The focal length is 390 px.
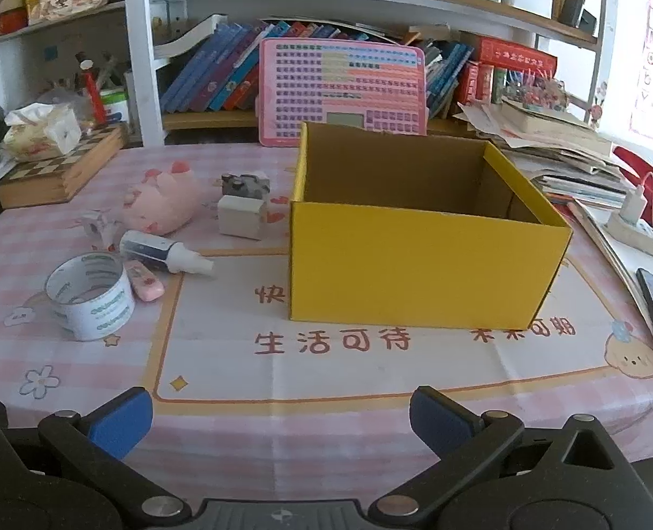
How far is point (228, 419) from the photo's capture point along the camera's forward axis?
0.271 m

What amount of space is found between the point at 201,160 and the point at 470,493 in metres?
0.690

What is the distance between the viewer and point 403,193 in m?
0.516

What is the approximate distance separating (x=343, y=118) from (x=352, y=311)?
49.1cm

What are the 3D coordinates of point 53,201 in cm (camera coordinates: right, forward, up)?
(-42.7, 52.2, 11.1)

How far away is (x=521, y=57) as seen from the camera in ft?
2.504

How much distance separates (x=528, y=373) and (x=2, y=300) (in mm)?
556

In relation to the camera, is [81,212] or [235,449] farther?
[81,212]

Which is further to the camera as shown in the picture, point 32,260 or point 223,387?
point 32,260

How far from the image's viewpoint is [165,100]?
2.479ft

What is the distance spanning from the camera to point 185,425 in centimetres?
26.1

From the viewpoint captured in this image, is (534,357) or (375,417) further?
(534,357)

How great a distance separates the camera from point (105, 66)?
712 millimetres

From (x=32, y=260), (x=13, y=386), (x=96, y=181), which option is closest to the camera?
(x=13, y=386)

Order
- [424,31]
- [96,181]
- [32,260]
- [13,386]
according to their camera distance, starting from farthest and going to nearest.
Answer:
[424,31] → [96,181] → [32,260] → [13,386]

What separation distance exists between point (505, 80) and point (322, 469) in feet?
3.029

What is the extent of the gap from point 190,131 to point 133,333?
0.598 m

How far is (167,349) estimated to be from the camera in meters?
0.319

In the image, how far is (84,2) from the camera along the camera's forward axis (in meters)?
0.531

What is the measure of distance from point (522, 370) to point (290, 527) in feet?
1.114

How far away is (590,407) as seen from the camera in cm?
29.5

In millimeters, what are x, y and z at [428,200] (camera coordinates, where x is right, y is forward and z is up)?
(137, 519, 87)

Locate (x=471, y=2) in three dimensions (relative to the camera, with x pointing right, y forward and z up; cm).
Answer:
(28.8, 60.5, 49.7)
